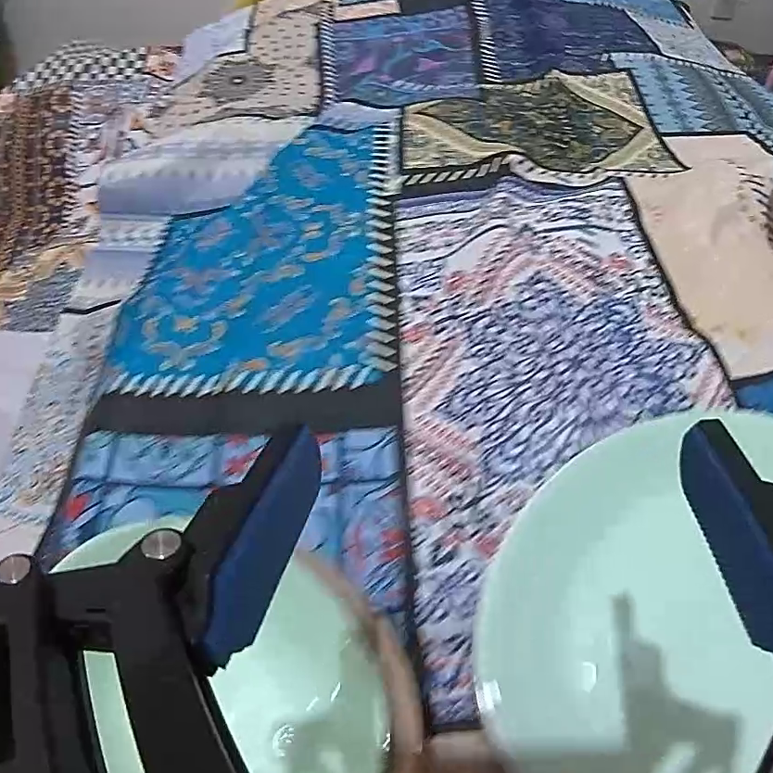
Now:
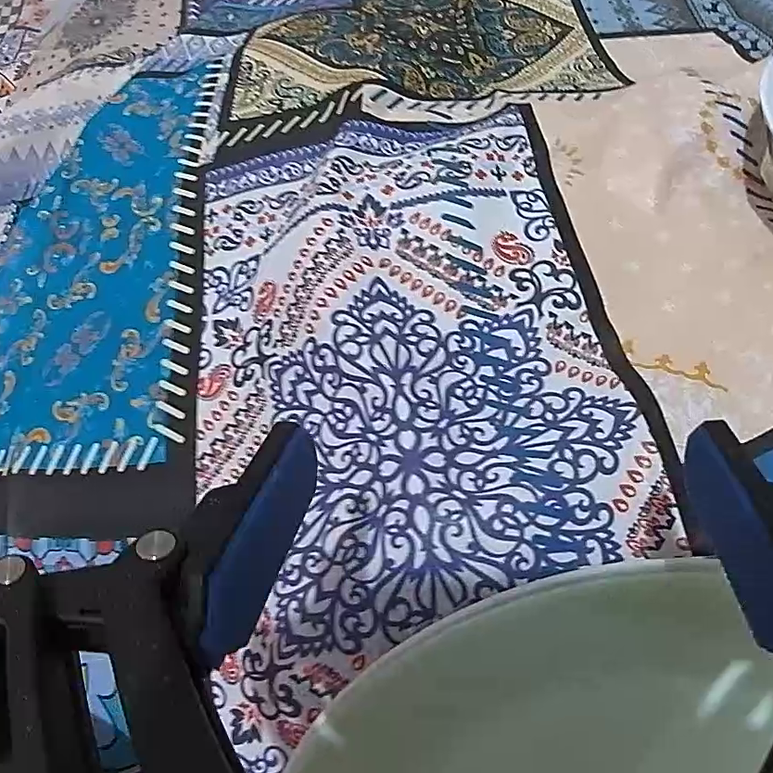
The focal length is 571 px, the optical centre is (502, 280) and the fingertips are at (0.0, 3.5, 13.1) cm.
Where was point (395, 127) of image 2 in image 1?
[535, 184]
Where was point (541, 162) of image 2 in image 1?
[635, 213]
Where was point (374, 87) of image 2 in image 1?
[517, 156]
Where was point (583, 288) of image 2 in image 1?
[666, 286]
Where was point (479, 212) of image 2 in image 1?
[599, 239]
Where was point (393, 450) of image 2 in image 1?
[561, 359]
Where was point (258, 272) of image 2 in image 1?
[445, 266]
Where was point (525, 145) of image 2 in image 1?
[624, 202]
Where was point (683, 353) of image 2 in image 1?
[729, 325]
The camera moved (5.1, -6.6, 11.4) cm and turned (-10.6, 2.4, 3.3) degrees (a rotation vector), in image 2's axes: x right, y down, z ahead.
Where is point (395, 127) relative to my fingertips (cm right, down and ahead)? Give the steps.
In image 1: (535, 184)
Lens distortion: small
Corrected for the turn = (535, 184) rotated by (10.6, -2.4, -3.3) degrees = (503, 70)
Parallax in x = 503 − 395 = 108 px
Pixels from centre = 503 − 502 = 1 px
Depth = (focal length × move right − pixels from centre × move ahead) / parallax = (571 × 5.1 − 1 × 11.4) / 108 = (2912.1 − 11.4) / 108 = 2900.7 / 108 = 26.9 cm
Right of the camera ≈ -5.3 cm
Down from the camera ≈ -7.5 cm
From the fingertips = (right, down, depth) − fingertips = (-5.3, -7.5, 26.9) − (0.0, 3.5, 13.1) = (-5.3, -11.0, 13.8) cm
Would the fingertips close on that exact spot? no
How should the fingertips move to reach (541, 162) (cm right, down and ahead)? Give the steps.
In image 1: (635, 213)
Lens distortion: small
Corrected for the turn = (635, 213) rotated by (10.6, -2.4, -3.3) degrees = (608, 96)
Parallax in x = 608 − 541 = 67 px
Pixels from centre = 608 − 502 = 106 px
Depth = (focal length × move right − pixels from centre × move ahead) / parallax = (571 × 5.1 − 106 × 11.4) / 67 = (2912.1 − 1208.4) / 67 = 1703.7 / 67 = 25.4 cm
Right of the camera = (x − centre x) × depth / focal length = (541 − 502) × 25.4 / 571 = 1.7 cm
Down from the camera = (y − centre y) × depth / focal length = (162 − 280) × 25.4 / 571 = -5.2 cm
From the fingertips = (right, down, depth) − fingertips = (1.7, -5.2, 25.4) − (0.0, 3.5, 13.1) = (1.7, -8.7, 12.3) cm
Would the fingertips close on that exact spot? no
